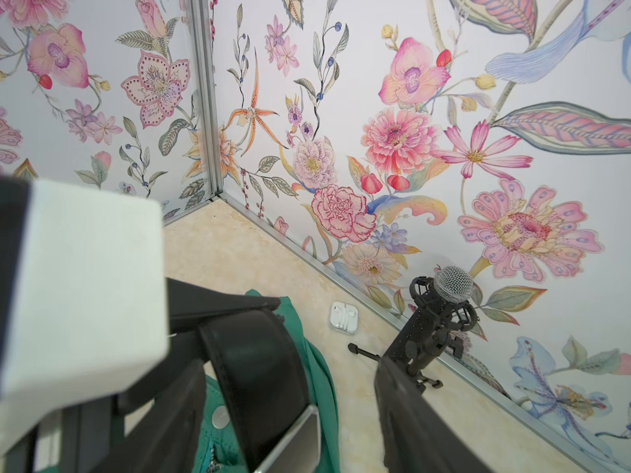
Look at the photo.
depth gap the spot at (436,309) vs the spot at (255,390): 31.4cm
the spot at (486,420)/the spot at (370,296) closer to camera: the spot at (486,420)
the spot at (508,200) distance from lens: 41.1cm
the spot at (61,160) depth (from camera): 48.9cm
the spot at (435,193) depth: 46.2cm
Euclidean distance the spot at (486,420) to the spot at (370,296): 27.8cm
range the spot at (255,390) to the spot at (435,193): 43.7cm
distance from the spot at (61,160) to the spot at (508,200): 80.9cm
